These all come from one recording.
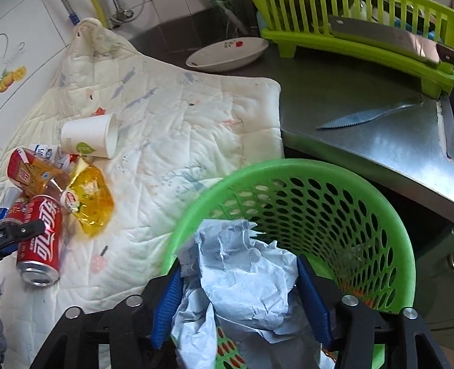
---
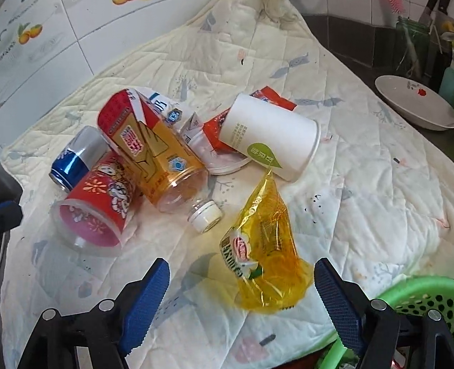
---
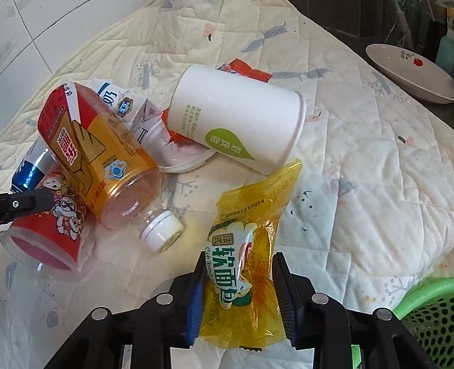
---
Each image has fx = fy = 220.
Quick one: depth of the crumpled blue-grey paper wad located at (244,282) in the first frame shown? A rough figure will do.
Approximately 9 cm
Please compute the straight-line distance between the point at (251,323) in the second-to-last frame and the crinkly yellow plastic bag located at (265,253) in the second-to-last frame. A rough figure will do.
Approximately 6 cm
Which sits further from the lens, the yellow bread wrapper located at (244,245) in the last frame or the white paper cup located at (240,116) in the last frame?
The white paper cup
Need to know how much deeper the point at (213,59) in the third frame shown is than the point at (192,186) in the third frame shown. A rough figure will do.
Approximately 13 cm
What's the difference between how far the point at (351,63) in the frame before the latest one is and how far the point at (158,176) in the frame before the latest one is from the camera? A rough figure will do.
Approximately 26 cm
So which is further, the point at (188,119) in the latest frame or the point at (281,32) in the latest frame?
The point at (281,32) in the latest frame
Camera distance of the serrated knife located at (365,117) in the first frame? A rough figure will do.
Approximately 24 cm
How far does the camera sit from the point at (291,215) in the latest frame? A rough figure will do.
Approximately 15 cm
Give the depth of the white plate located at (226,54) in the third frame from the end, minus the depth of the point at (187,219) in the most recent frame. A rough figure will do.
29 cm
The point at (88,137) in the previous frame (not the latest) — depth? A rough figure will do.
Approximately 32 cm
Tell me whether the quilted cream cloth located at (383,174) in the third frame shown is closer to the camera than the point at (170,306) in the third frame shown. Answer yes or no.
No
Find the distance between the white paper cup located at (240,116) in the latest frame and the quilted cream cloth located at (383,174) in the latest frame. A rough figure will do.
Approximately 13 cm
